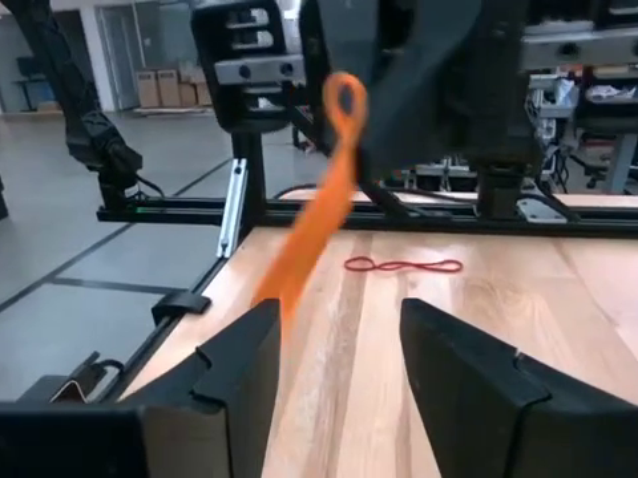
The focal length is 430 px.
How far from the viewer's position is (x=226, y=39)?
18.9 cm

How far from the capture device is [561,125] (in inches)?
80.64

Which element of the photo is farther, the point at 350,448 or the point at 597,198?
the point at 597,198

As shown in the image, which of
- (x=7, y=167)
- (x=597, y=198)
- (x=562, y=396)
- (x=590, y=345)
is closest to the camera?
(x=562, y=396)

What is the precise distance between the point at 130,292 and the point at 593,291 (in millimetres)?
2095

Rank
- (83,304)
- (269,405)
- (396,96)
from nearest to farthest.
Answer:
1. (269,405)
2. (396,96)
3. (83,304)

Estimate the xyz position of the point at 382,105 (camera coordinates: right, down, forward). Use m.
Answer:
(0.016, -0.034, 0.112)

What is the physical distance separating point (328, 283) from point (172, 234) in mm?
2533

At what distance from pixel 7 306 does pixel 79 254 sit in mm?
597

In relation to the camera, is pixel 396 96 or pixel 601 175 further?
pixel 601 175

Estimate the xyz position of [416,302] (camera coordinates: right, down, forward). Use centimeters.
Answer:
(2.3, 1.5, 10.5)

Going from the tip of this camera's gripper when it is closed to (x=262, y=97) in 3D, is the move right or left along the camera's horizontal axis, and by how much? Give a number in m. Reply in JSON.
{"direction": "left", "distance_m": 0.032}

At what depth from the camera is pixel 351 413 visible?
1.063ft

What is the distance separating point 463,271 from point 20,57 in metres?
6.230

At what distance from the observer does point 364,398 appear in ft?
1.108

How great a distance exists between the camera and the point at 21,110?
5210 millimetres

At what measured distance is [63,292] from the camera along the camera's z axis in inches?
85.28

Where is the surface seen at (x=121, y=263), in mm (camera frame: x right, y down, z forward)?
(-1147, 143, 2458)

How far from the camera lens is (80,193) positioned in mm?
3751

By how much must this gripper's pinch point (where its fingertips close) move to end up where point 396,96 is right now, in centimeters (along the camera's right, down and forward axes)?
(1.5, -5.7, 0.5)

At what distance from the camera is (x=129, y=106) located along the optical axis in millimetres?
5538

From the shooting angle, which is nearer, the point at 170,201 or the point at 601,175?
the point at 170,201

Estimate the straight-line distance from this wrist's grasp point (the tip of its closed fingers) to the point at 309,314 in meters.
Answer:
0.343

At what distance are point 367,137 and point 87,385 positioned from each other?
31.1cm

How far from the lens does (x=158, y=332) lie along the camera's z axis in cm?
42.6

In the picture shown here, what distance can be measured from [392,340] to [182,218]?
0.442m

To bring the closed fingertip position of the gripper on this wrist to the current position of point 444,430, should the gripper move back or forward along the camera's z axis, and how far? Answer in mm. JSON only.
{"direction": "back", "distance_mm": 26}
